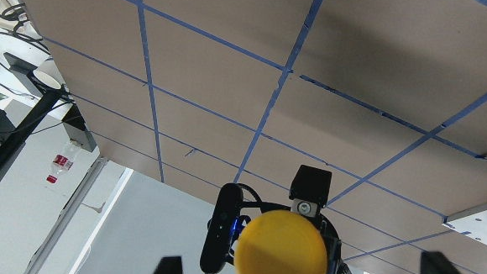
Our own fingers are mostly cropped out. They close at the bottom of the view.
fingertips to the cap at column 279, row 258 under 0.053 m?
yes
